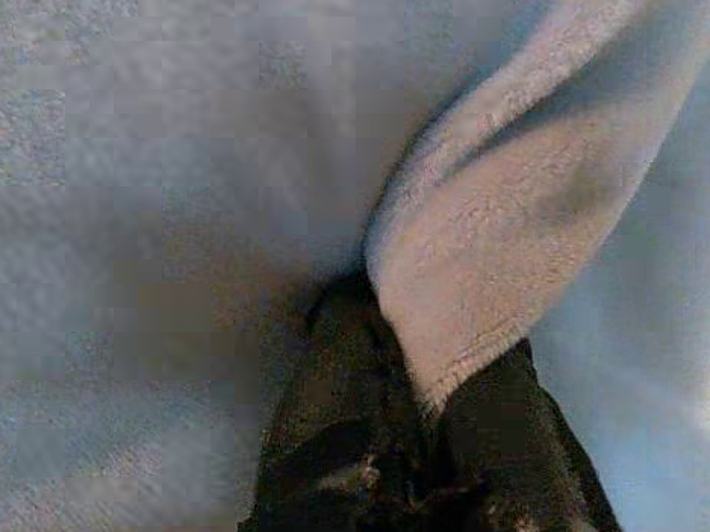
1. Please report the distance between the lens and the spot at pixel [345, 26]. I need it in centimetres. Just the number.
6.4
2. Quick one: depth of the spot at pixel [265, 308] in centimetres? Just the number.
8.3
3. What distance is the spot at pixel [286, 135] from the camera at in centimetres? Just the number.
6.9
4. What distance separates the spot at pixel [152, 322] from the spot at pixel [635, 44] in centimetres? Just the number.
6.6
5. What depth would a depth sensor at the camera report for the spot at pixel [73, 366] in centimetres? Just the number.
7.1
6. How far from the camera would you say the spot at pixel [152, 322] is in centimetres? Just the number.
7.4
